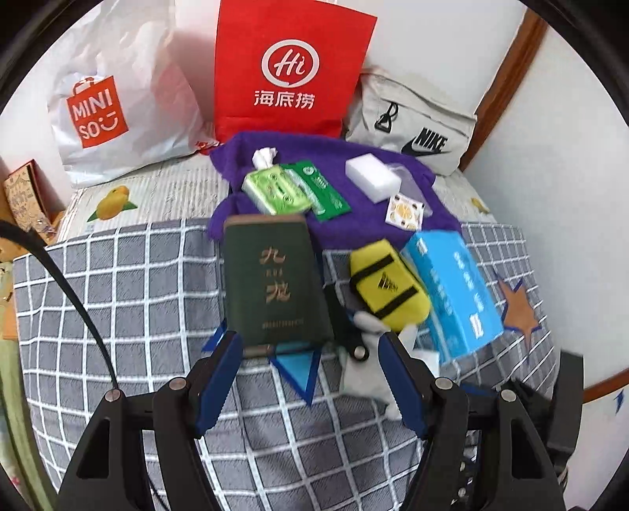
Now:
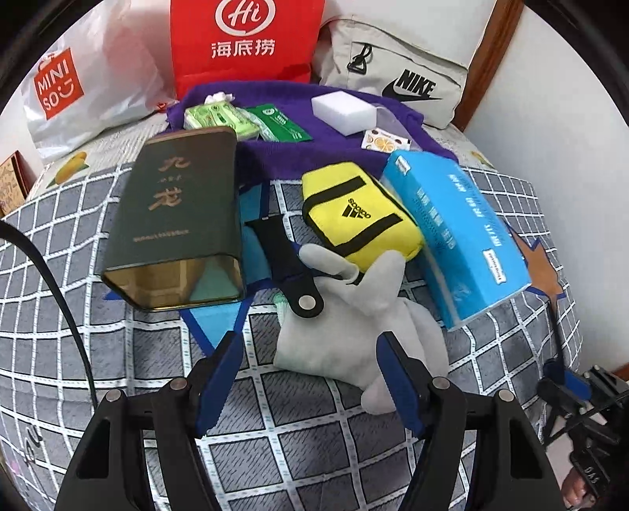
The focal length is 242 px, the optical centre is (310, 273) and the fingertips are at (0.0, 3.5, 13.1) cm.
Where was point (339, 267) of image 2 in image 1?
[380, 330]
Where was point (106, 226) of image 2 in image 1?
[187, 286]
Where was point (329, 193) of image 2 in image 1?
[370, 269]
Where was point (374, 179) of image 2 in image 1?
[400, 254]
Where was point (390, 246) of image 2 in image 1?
[410, 313]
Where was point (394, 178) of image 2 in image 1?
[413, 254]
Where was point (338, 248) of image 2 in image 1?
[376, 313]
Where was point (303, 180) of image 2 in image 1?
[351, 257]
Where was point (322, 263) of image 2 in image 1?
[369, 327]
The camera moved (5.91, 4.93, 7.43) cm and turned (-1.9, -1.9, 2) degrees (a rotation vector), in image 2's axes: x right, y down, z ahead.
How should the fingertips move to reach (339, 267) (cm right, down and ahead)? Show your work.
Match in image 1: (380, 330)
Lens distortion: small
Corrected for the turn = (380, 330) rotated by (1.9, 1.9, -2) degrees = (390, 320)
Parallax in y = 320 − 267 = 53 px
Pixels from centre = 320 − 273 = 47 px
Depth = (focal length × move down − pixels from centre × move ahead) ÷ parallax = (242 × 4.93 − 47 × 7.43) ÷ 53 = (1193.06 − 349.21) ÷ 53 = 843.85 ÷ 53 = 15.9 cm
Right of the camera = (x − centre x) × depth ÷ focal length = (339 − 310) × 15.9 ÷ 242 = 1.9 cm
Down from the camera = (y − centre y) × depth ÷ focal length = (267 − 273) × 15.9 ÷ 242 = -0.4 cm
From the fingertips = (right, down, depth) − fingertips = (1.9, -0.4, 15.9) − (0.0, 3.5, 13.1) = (1.9, -3.9, 2.8) cm
Is that point where the fingertips would close? no
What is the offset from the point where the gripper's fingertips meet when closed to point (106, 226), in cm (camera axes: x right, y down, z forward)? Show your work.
Match in image 1: (187, 286)
Lens distortion: too large to triangulate
Depth ≈ 14.9 cm
Right of the camera ≈ -17.4 cm
Down from the camera ≈ -4.0 cm
From the fingertips = (right, down, depth) − fingertips = (-17.4, -4.0, 14.9) − (0.0, 3.5, 13.1) = (-17.4, -7.5, 1.8) cm
Is that point where the fingertips would close? no
